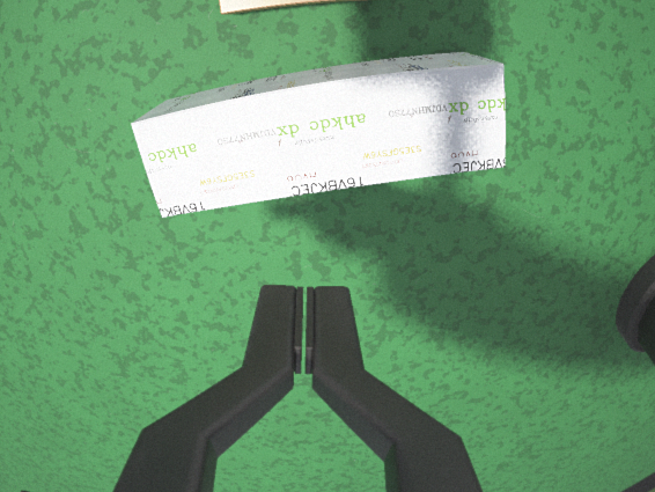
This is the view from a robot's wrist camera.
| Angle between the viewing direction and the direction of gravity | 31° |
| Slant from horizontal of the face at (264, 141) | 0° |
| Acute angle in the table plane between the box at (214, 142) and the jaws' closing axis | 11° |
